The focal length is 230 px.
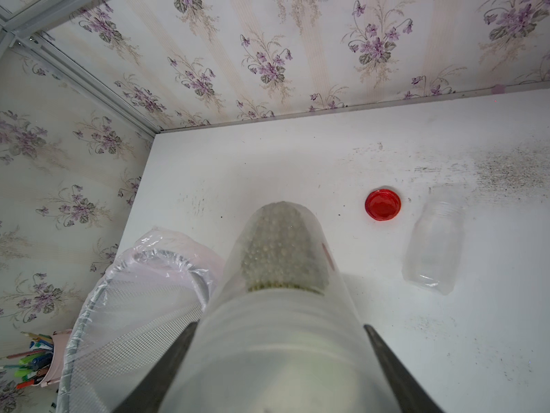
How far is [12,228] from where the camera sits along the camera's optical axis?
56.8 cm

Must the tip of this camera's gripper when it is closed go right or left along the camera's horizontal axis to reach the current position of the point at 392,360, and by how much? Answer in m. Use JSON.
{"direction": "right", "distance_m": 0.033}

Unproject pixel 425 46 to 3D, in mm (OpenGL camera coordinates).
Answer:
(296, 292, -444)

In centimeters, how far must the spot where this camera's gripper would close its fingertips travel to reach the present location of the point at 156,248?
25.7

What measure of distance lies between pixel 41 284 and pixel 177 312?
18.57 inches

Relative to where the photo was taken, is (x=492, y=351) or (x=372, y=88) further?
(x=372, y=88)

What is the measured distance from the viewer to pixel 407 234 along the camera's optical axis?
43.5 cm

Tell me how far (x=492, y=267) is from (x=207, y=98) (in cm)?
74.4

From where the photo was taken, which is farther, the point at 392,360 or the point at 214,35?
the point at 214,35

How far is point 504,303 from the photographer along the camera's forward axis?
35.3cm

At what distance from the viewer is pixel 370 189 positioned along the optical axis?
1.602ft

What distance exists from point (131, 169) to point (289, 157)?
58.4cm

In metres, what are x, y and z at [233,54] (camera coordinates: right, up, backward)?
(-0.097, 0.333, -0.545)

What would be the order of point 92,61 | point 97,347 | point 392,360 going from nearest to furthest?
point 392,360 → point 97,347 → point 92,61

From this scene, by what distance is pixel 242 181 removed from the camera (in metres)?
0.627

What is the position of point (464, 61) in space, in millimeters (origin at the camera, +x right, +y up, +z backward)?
(380, 271, -449)

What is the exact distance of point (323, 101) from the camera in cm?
60.5

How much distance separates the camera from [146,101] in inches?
29.05

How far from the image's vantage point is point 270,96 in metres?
0.629

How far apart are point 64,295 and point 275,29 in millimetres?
846

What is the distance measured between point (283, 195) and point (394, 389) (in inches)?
20.02

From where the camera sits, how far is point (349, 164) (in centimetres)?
52.5

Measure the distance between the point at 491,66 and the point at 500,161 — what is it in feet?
0.609

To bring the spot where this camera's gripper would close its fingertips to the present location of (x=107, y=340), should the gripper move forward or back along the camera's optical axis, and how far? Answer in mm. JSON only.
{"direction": "forward", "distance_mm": 239}

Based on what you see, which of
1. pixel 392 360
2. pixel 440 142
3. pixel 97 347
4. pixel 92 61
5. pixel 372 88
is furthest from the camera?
pixel 92 61

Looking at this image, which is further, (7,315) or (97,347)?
(7,315)

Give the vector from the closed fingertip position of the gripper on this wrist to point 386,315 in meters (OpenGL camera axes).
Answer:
(0.197, -0.131, -0.314)
